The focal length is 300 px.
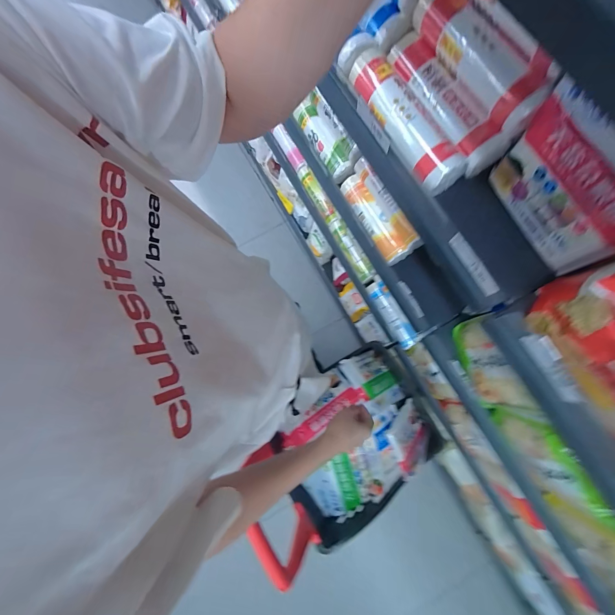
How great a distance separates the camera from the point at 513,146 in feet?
1.398

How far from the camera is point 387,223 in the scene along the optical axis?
28.45 inches

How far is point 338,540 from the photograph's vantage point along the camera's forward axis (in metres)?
0.759

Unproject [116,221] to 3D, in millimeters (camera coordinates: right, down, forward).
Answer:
(-145, -65, 227)

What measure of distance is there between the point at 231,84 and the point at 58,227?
0.203m

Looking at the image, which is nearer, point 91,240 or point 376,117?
point 91,240

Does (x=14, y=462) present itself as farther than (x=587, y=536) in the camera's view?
No

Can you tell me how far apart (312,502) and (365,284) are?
0.680m

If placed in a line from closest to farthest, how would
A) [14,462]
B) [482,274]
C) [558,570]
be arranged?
[14,462] < [482,274] < [558,570]

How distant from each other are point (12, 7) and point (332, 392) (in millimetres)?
888

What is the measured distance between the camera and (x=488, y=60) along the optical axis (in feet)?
1.348

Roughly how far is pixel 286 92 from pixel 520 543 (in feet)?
4.184

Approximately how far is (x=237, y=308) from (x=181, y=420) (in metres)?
0.160

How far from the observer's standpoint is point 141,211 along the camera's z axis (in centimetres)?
24.6

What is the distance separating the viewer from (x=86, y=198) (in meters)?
0.209

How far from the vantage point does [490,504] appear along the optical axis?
966 millimetres

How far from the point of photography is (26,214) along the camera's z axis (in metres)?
0.173

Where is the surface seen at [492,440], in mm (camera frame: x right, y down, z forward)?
(453, 327, 730)

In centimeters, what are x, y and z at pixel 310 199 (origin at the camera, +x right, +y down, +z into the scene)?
(1.0, -41.0, 112.7)

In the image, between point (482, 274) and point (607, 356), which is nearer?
point (607, 356)

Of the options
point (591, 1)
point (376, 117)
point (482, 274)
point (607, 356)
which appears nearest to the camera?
point (591, 1)

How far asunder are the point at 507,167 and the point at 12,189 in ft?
1.840

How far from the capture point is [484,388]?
0.647 metres
